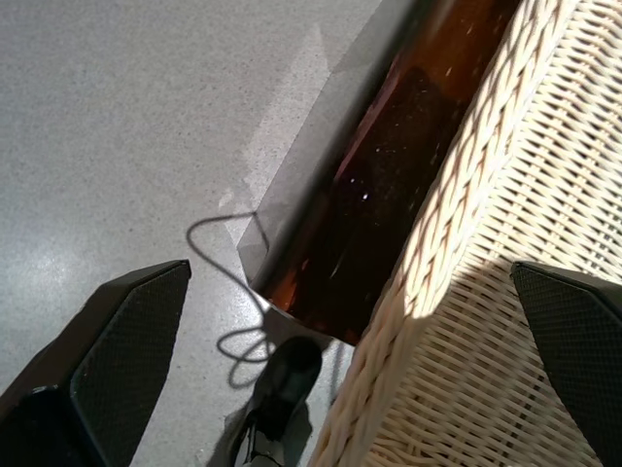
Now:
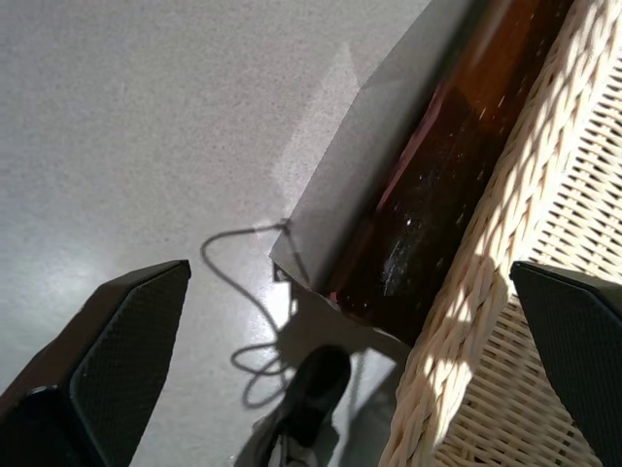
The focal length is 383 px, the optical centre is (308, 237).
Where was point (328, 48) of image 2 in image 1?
[297, 30]
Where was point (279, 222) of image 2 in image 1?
[247, 212]
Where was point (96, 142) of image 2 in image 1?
[54, 128]
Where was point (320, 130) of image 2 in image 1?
[289, 116]
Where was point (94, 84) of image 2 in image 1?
[50, 65]
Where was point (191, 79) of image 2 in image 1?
[155, 61]
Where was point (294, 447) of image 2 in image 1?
[261, 441]
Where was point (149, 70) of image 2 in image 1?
[109, 52]
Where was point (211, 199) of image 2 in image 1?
[177, 188]
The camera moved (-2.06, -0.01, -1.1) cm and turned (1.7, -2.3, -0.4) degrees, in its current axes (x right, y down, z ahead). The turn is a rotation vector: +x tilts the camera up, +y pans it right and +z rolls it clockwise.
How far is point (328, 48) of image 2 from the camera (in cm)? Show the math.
Match in image 1: (297, 30)
Lens distortion: small
Corrected for the turn = (297, 30) rotated by (-1.7, 2.3, 0.4) degrees = (314, 44)
Disparity in x = 314 - 328 = -14 px
Pixels from centre = 314 - 308 = 6 px
Depth = (focal length * move right - pixels from centre * move ahead) / disparity = (383 * (-2.06) - 6 * (-1.1)) / (-14) = (-788.98 - (-6.6)) / (-14) = -782.38 / (-14) = 55.9 cm
